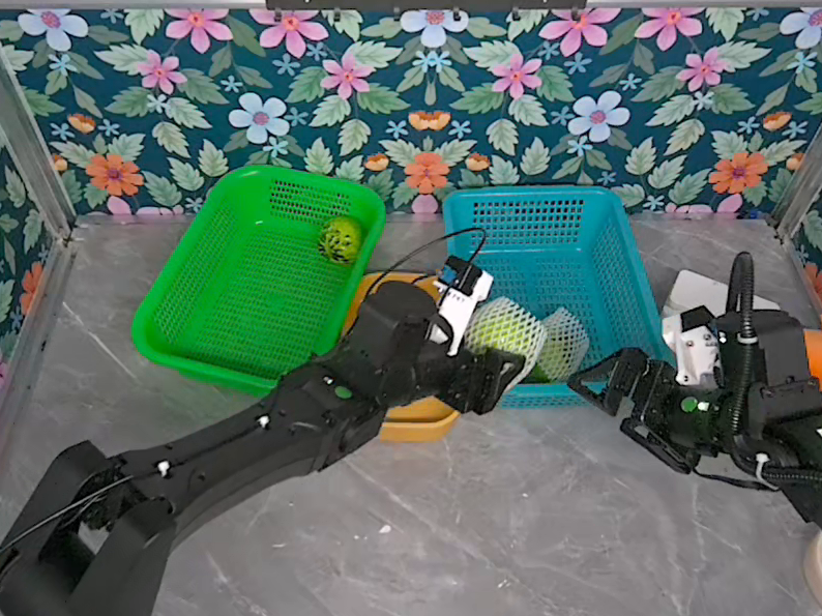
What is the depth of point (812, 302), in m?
1.188
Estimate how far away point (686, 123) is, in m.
1.130
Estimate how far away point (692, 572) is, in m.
0.874
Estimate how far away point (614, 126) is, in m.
1.139
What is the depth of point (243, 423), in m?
0.573
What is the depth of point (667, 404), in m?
0.699
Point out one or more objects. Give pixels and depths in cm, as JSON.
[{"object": "dark speckled custard apple", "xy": [339, 241], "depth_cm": 111.1}]
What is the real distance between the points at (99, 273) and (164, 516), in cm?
78.8
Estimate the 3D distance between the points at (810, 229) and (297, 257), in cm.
82.4
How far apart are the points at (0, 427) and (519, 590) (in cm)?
72.3
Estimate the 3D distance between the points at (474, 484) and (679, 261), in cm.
50.9
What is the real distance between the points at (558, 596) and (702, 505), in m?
0.218
